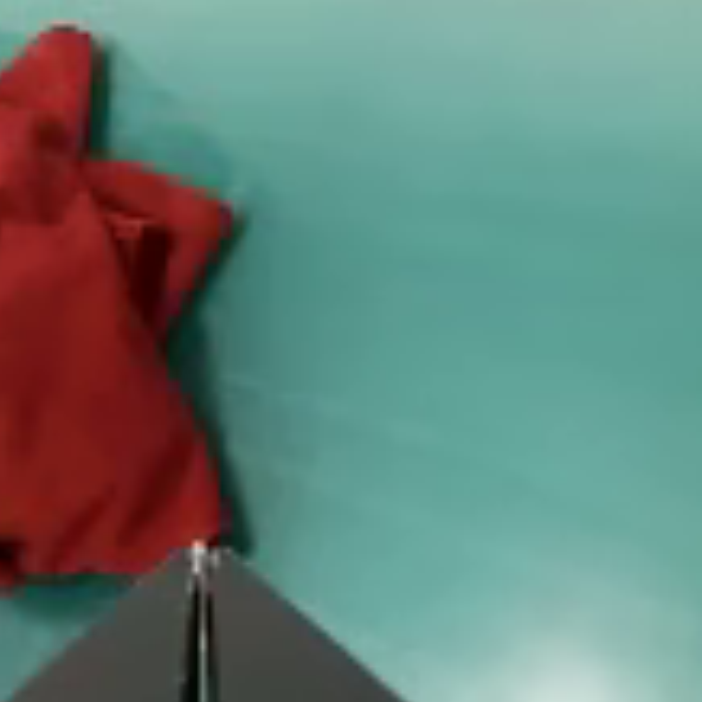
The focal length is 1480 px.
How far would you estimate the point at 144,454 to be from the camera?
1.791ft

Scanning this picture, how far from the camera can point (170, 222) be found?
615 millimetres

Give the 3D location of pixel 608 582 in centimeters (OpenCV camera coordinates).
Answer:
(8.4, 7.6, 50.4)

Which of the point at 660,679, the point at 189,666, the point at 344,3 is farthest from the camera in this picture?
the point at 344,3

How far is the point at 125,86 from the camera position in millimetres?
700

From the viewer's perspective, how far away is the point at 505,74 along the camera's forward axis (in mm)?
610

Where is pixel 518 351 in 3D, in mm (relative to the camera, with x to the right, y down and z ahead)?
(60, 0, 555)

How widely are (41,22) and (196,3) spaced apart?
0.309 feet

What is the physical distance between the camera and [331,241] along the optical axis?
61.1 cm

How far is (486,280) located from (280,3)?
0.619 ft

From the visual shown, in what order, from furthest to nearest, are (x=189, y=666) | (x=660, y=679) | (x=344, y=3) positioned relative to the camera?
1. (x=344, y=3)
2. (x=660, y=679)
3. (x=189, y=666)

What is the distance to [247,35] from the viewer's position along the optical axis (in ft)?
2.230

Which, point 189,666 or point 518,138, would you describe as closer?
point 189,666

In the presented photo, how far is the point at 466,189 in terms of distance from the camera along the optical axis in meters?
0.595

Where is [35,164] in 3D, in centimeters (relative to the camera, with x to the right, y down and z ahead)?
(-12.3, -7.4, 56.9)

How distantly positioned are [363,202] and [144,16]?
7.01 inches

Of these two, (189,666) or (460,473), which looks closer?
(189,666)

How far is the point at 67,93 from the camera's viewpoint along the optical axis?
67.6 centimetres

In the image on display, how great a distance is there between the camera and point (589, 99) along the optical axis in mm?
589

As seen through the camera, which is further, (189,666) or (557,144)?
(557,144)

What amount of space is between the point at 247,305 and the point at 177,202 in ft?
0.176

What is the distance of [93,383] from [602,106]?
22.0cm

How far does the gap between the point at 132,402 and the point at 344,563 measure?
99mm
